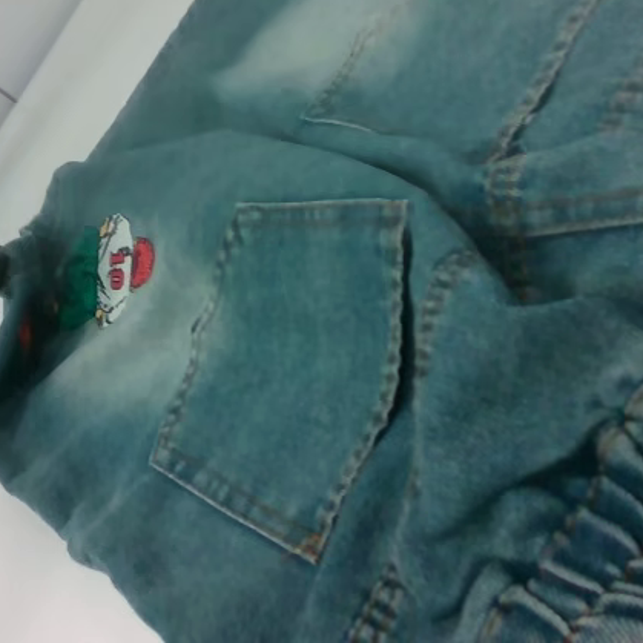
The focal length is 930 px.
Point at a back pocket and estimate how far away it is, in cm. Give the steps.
Position in the image: (281, 408)
Edge pixels: (241, 521), (348, 202)
Size in the image = √((348 - 241)² + (521 - 202)²) = 336 px
Physical size ≈ 10.7 cm
Distance = focal length × physical size / size in the image = 930 × 10.7 / 336 = 29.6 cm
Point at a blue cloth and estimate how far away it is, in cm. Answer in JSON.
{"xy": [379, 385], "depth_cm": 27.3}
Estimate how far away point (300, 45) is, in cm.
47.5
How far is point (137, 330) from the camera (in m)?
0.42
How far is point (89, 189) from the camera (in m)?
0.55
